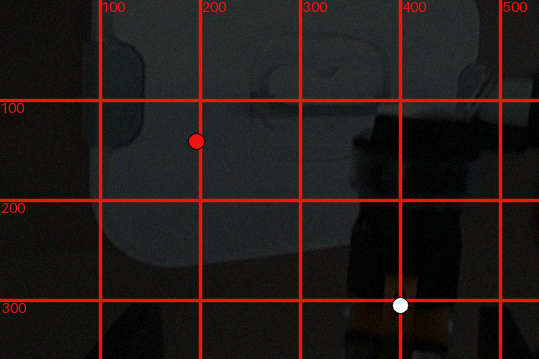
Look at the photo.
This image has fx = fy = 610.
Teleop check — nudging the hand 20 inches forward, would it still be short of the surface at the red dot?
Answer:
no
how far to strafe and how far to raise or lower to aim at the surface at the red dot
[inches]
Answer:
3.9 inches left and 0.9 inches up, roughly.
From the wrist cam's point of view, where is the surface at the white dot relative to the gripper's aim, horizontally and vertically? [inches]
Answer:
Shift 0.8 inches right and 0.7 inches up.
